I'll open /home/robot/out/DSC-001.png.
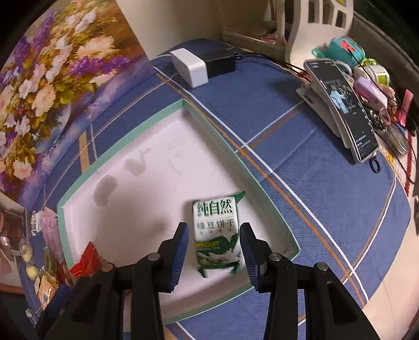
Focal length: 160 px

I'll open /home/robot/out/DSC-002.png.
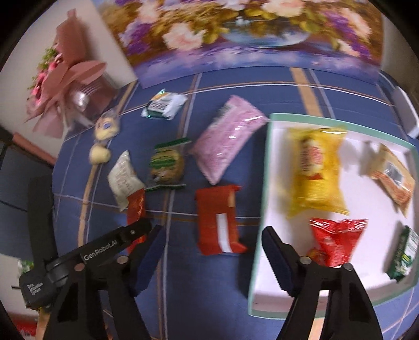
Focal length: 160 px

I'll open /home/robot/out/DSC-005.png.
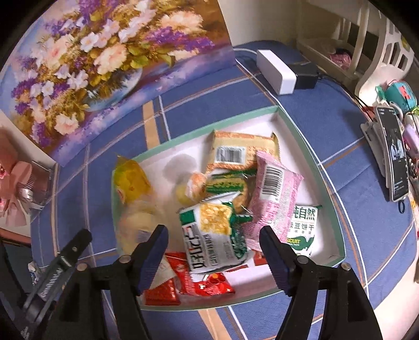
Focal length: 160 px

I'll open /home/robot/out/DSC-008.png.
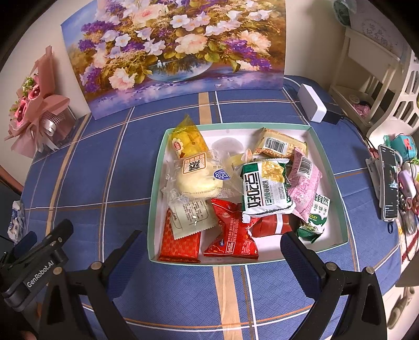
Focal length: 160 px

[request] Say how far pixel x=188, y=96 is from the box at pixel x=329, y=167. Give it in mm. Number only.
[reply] 373
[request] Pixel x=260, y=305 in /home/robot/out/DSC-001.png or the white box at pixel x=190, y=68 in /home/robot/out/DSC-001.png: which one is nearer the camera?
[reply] pixel x=260, y=305 in /home/robot/out/DSC-001.png
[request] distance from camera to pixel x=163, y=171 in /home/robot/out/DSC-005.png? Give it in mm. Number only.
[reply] 247
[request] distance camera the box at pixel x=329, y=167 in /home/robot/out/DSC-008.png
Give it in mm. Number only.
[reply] 226
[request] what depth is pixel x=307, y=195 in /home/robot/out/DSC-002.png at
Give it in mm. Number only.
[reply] 135
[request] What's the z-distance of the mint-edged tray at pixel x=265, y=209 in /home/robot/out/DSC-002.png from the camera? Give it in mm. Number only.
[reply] 152
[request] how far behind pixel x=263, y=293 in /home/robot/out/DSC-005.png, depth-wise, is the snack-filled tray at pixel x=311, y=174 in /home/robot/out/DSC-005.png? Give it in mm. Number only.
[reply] 39
